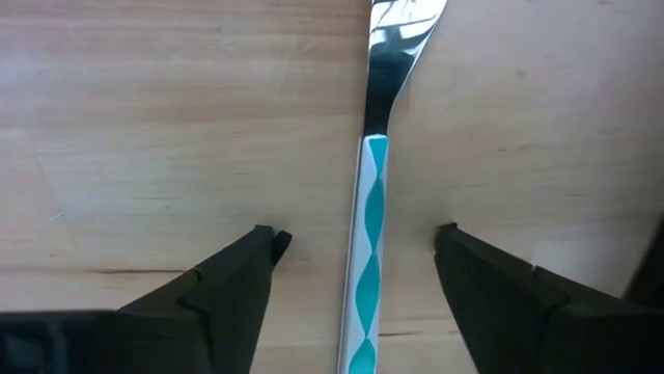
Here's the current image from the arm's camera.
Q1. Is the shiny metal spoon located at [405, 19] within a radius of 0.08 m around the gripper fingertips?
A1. yep

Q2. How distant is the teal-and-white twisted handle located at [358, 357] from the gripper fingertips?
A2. approximately 0.049 m

